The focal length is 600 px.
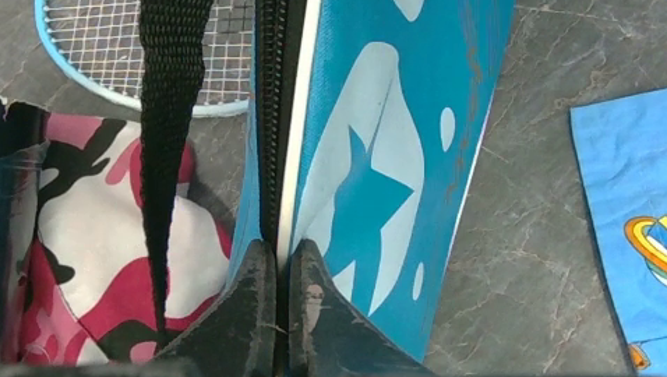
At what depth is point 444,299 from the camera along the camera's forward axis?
319 mm

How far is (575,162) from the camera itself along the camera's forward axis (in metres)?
0.319

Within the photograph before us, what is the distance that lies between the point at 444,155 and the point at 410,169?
0.035m

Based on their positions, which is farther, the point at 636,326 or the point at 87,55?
the point at 87,55

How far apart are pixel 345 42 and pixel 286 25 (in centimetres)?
2.3

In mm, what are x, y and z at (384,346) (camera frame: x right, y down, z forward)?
(7, 22, 85)

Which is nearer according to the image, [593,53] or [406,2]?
[406,2]

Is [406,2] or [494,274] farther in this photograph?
[494,274]

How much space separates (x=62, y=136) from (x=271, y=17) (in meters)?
0.276

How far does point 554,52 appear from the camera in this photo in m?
0.331

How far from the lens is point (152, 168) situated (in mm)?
137

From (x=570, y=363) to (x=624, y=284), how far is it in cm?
4.7

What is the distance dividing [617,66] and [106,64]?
299mm

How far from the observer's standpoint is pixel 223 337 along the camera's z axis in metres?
0.087

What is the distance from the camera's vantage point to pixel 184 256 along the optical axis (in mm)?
315

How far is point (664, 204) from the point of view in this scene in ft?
0.992

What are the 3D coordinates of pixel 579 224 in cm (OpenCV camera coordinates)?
(12.4, 1.8, 31.4)

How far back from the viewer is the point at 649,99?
0.315m

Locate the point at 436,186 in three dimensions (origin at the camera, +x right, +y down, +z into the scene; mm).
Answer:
(38, -1, 232)

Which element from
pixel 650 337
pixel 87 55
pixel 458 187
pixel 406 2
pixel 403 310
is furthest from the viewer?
pixel 87 55

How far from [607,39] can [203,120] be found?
229 mm

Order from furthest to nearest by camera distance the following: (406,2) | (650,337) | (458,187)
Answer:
(650,337) → (458,187) → (406,2)

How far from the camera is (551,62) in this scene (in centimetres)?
33.1
